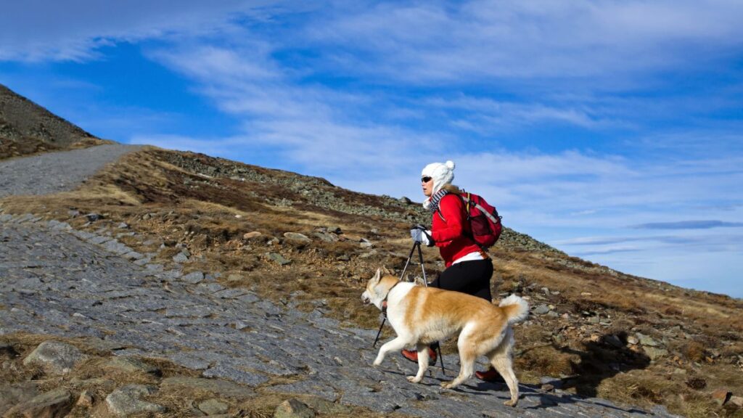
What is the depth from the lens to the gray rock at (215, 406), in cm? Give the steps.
Edges: (198, 408), (228, 405)
Actual size parallel to the image plane ≈ 29.4 cm
Size in the image = √((228 - 198)² + (408 - 405)²) = 30 px
Focal length ≈ 520 px
Distance = focal length · actual size / size in the image = 520 · 29.4 / 30 = 509.6 cm
